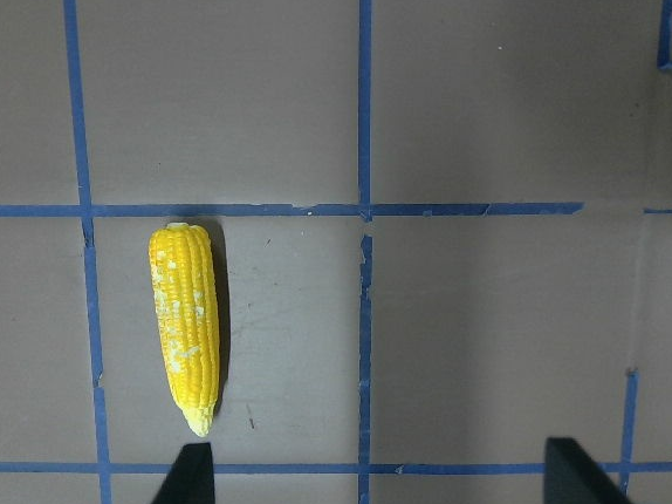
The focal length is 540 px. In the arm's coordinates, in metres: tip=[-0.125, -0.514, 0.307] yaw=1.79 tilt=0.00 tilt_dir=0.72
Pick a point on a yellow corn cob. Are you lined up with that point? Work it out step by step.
Yellow corn cob: pixel (179, 247)
Going straight down, the gripper lands at: (348, 282)
Error right in the image ≈ -0.138 m
Error up in the image ≈ 0.037 m
Image right, in the arm's axes = (cos(yaw), sin(yaw)) = (cos(1.79), sin(1.79)) = (-0.217, 0.976)
Image up, in the arm's axes = (-sin(yaw), cos(yaw)) = (-0.976, -0.217)
Move = error right × image right + error up × image up = -0.138 × (-0.217, 0.976) + 0.037 × (-0.976, -0.217) = (-0.006, -0.143) m
Goal = tip + move = (-0.125, -0.514) + (-0.006, -0.143) = (-0.131, -0.657) m
Length of the move = √((-0.006)² + (-0.143)²) = 0.143 m
Lined up (within 0.02 m)? 0.143 ≥ 0.02, so no
